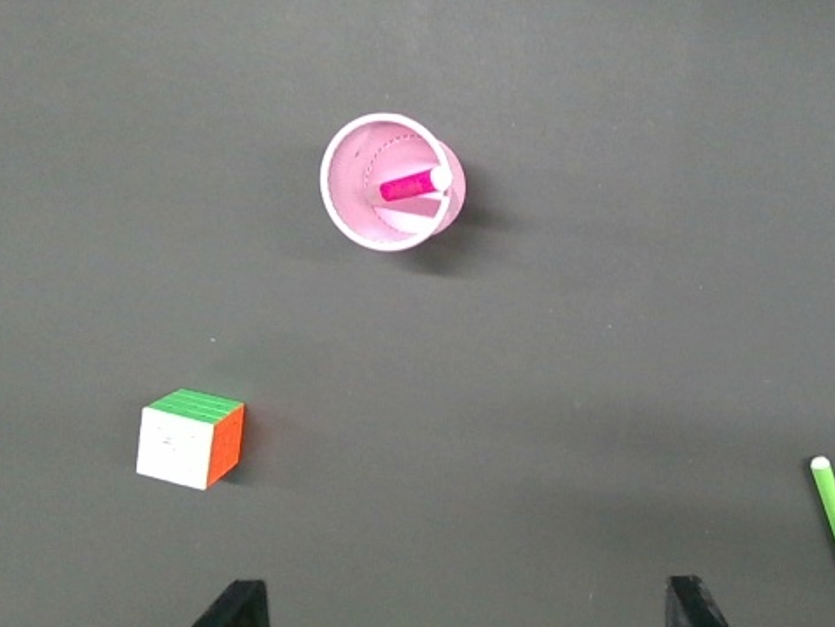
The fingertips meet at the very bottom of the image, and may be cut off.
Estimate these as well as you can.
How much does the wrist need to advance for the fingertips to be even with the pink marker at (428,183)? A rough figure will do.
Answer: The pink marker at (428,183) is 307 mm ahead.
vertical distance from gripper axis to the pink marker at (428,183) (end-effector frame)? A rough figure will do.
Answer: 159 mm up in the tool frame.
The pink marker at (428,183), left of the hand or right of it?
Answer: Pretty sure it's left.
